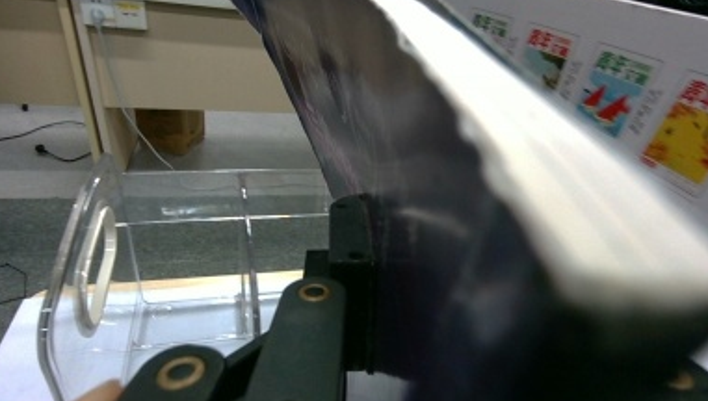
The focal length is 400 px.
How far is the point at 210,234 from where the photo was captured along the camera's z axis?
1366 millimetres

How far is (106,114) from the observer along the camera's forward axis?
1.342 metres

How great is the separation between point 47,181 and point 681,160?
1829mm

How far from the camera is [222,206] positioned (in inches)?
11.13

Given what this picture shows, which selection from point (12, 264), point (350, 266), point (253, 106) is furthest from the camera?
point (253, 106)

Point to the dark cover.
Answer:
(415, 190)

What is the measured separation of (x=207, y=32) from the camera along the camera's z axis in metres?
1.259

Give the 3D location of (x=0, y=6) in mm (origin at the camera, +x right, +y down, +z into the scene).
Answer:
(-976, -537, 1079)

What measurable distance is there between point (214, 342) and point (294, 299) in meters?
0.268

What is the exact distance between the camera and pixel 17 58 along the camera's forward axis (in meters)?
1.163

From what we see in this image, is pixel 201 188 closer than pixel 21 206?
Yes

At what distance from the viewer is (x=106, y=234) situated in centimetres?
23.1

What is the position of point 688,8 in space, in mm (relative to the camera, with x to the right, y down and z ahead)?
(890, -512, 1090)

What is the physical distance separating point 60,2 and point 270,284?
4.051 ft

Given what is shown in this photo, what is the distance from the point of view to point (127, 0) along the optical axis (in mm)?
1144

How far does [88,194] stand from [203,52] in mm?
1250

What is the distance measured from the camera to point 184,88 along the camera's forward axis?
134.9cm

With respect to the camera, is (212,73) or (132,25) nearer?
(132,25)
